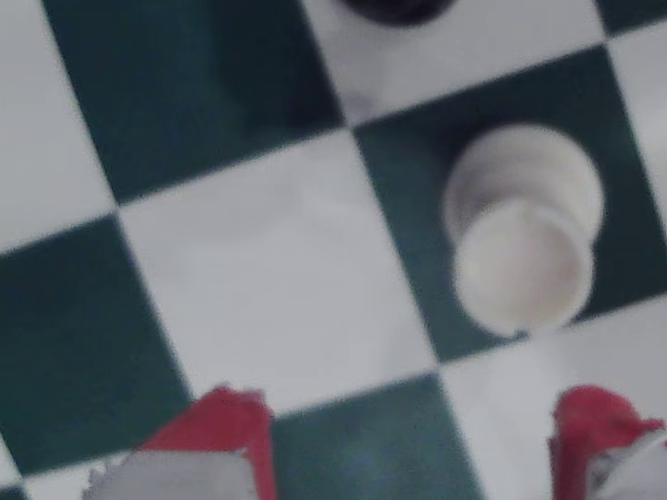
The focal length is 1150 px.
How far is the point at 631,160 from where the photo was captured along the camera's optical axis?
5.94 inches

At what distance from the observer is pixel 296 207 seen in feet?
0.525

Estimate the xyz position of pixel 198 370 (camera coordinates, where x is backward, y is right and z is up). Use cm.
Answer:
(-16.9, -2.0, -1.8)

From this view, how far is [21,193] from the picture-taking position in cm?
16.6

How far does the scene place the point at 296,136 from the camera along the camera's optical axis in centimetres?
15.7

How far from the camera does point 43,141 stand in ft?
0.535

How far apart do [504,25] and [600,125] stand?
0.019 metres

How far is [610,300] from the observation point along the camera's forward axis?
157 mm

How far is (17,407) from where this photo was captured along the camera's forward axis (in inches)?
6.95

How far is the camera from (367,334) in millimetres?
164

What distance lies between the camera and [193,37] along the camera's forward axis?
15.6 centimetres

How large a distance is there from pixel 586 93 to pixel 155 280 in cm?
6.7

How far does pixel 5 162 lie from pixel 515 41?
0.077 meters

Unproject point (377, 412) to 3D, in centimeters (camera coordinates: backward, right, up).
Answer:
(-16.7, 0.6, -2.4)

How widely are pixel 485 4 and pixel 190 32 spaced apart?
41 mm

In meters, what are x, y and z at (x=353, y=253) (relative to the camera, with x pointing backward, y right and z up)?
(-0.161, 0.003, 0.000)
